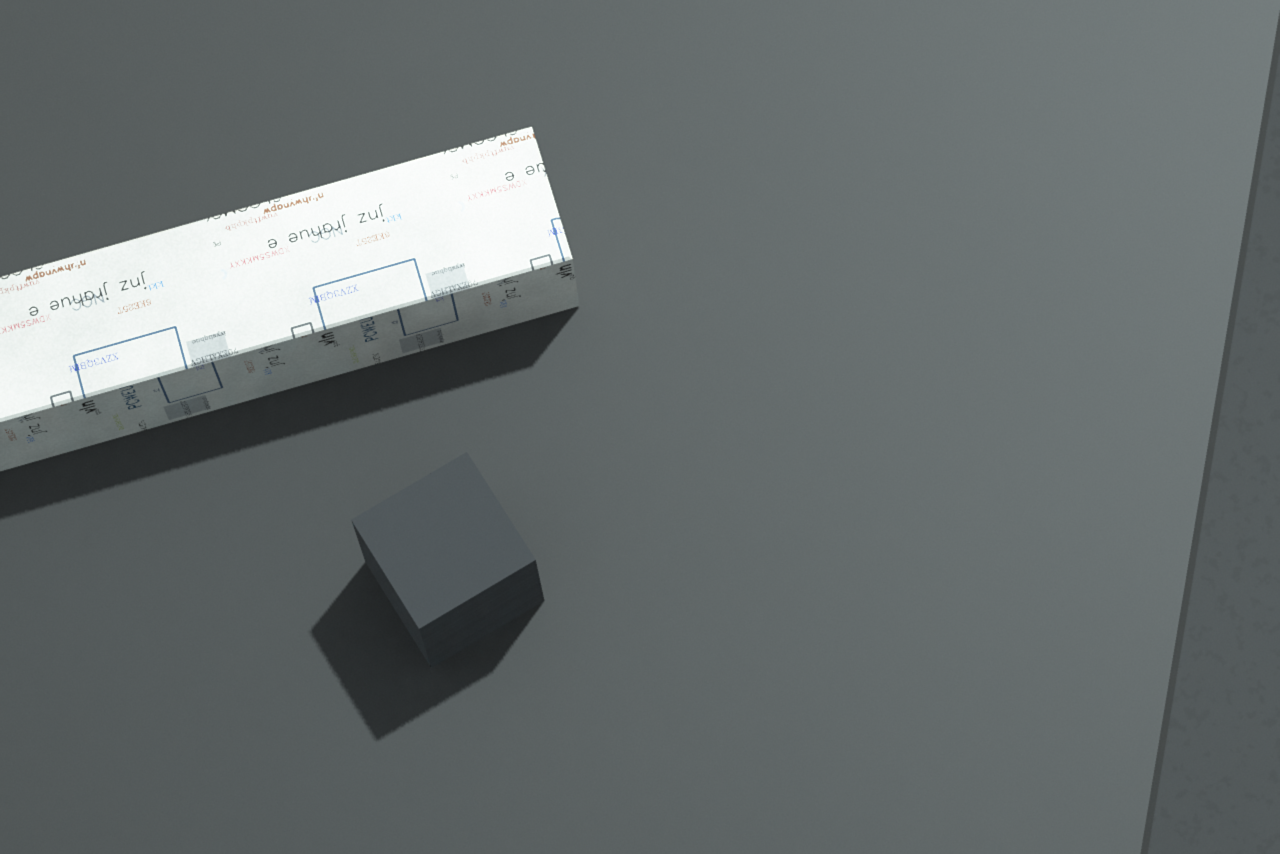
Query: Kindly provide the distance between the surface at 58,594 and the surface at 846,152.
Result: 258 mm
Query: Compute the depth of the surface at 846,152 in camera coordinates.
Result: 1197 mm
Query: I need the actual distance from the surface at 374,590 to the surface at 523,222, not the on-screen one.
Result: 110 mm
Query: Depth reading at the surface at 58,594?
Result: 1161 mm
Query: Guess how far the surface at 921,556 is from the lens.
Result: 1154 mm
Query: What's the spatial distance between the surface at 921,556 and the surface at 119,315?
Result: 232 mm
